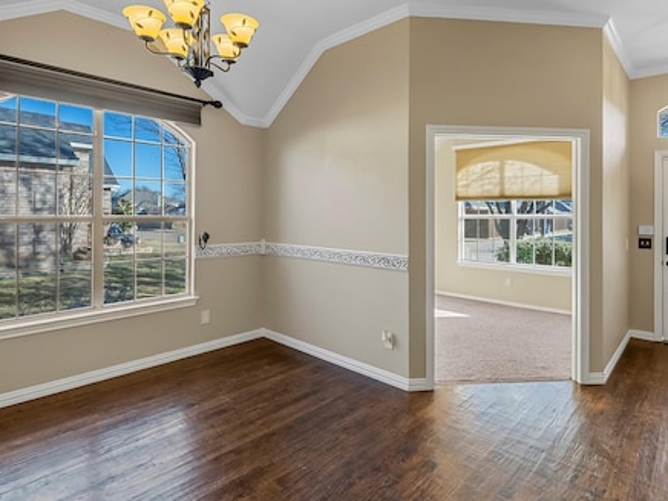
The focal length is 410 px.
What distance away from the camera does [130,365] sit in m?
4.06

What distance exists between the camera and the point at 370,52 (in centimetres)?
349

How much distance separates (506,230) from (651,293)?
234cm

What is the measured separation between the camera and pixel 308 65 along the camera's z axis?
13.4 feet

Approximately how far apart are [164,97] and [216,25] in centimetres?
85

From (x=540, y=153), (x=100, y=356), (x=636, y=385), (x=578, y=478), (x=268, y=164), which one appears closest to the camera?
(x=578, y=478)

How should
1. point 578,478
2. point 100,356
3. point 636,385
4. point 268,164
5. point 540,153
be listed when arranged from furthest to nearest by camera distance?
1. point 540,153
2. point 268,164
3. point 100,356
4. point 636,385
5. point 578,478

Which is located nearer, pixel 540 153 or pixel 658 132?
pixel 658 132

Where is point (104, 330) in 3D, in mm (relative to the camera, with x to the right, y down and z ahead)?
(-1944, 668, 3914)

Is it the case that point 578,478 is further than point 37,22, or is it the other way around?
point 37,22

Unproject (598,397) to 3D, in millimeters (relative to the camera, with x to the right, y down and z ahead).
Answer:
(2081, 1148, 3114)

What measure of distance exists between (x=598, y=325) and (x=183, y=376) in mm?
3615

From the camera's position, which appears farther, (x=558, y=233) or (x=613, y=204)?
(x=558, y=233)

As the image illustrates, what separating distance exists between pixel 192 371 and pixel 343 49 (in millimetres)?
3262

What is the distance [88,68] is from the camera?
11.9 feet

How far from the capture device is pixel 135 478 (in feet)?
8.28

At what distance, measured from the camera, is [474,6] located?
3055mm

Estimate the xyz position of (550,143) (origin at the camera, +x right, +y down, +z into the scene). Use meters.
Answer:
(3.11, -1.53, 5.49)

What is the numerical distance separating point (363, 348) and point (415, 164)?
1695mm

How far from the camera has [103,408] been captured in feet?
11.1

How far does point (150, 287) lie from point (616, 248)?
4.51m

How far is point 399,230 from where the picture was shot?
3.39 metres

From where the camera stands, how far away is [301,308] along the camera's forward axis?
14.6 feet
